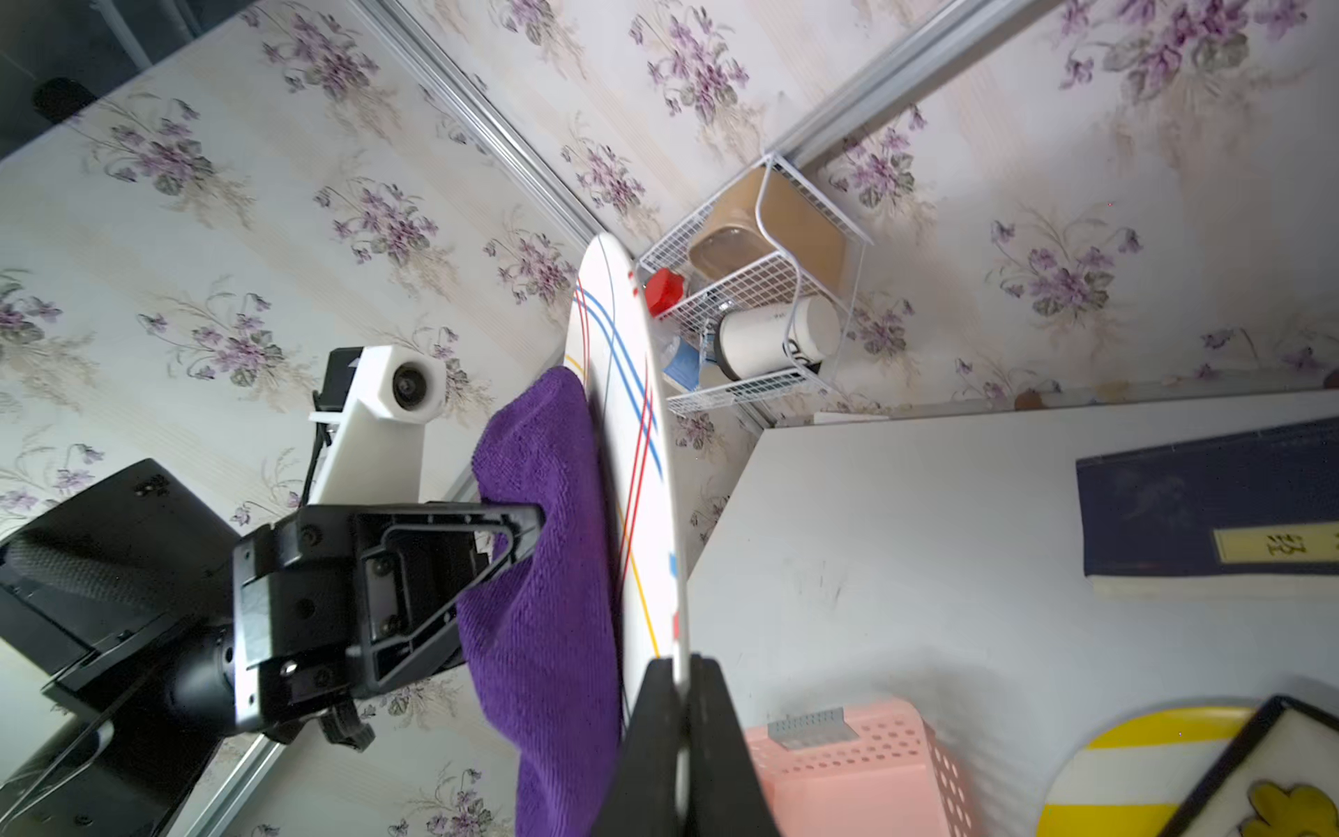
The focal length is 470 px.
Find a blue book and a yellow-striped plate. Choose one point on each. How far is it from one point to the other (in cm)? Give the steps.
Blue book: at (1206, 515), depth ≈ 36.5 cm
Yellow-striped plate: at (1127, 780), depth ≈ 31.9 cm
Offset across the image ≈ 19.1 cm
Depth offset = 36.5 - 31.9 = 4.6 cm
Straight-line distance = √(offset across the image² + depth offset²) = √(19.1² + 4.6²) = 19.6 cm
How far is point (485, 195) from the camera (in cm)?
72.4
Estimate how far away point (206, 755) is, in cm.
20.6
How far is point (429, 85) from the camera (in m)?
0.685
